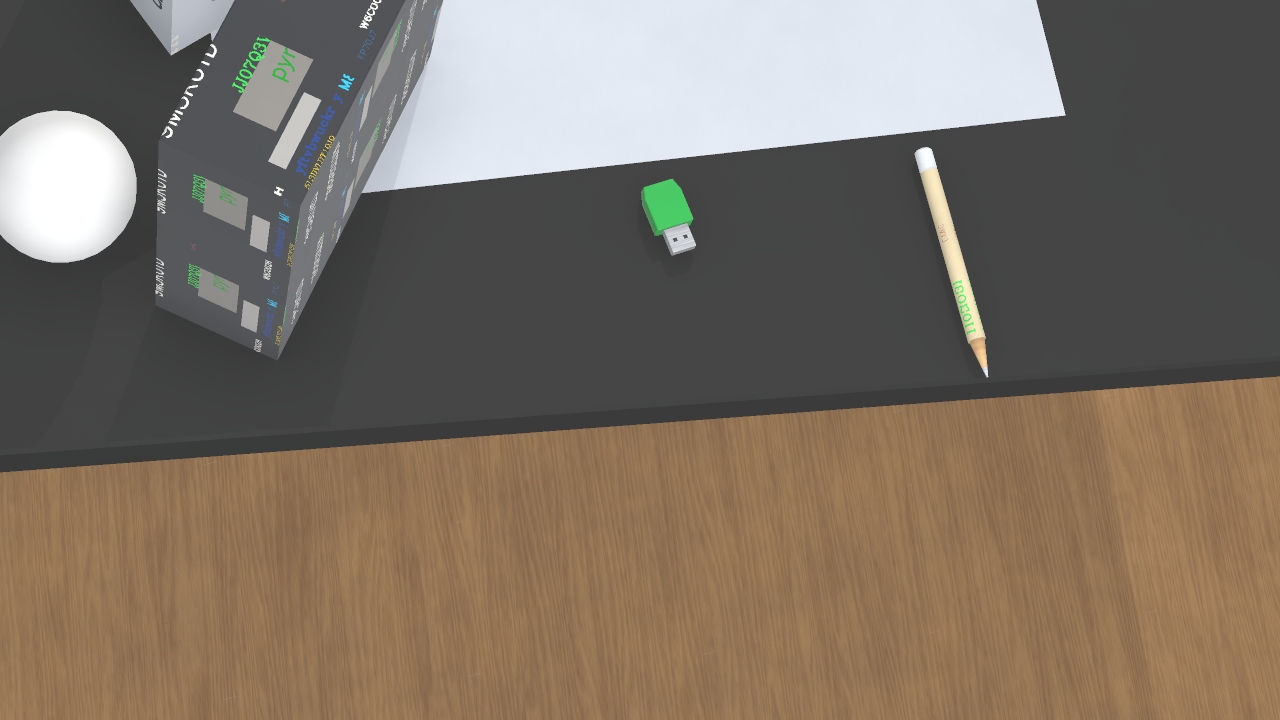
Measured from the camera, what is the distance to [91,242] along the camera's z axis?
1173 millimetres

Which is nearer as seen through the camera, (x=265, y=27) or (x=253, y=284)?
(x=265, y=27)

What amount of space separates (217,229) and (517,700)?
37.92 inches

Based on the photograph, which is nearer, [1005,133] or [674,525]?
[1005,133]

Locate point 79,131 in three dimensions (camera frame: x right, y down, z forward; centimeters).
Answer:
(-24.2, -9.9, 116.6)

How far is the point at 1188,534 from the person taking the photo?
2146mm

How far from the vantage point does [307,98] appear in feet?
3.461

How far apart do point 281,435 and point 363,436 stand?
39 mm

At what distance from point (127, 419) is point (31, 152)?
125 mm

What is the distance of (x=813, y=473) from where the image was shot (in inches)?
82.96

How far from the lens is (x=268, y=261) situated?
110.7 centimetres

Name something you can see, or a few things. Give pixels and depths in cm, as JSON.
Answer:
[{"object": "box", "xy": [278, 155], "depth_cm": 104.5}, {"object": "USB stick", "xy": [669, 215], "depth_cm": 126.1}]

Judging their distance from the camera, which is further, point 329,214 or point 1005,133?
point 1005,133

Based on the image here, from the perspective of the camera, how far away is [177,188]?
1.075 meters

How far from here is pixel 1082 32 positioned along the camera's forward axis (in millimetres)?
1342

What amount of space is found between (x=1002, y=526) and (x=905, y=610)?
0.108m

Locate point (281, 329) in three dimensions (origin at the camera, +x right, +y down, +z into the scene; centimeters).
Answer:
(-15.6, -1.3, 117.4)

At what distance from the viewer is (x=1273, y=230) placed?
1.324 meters
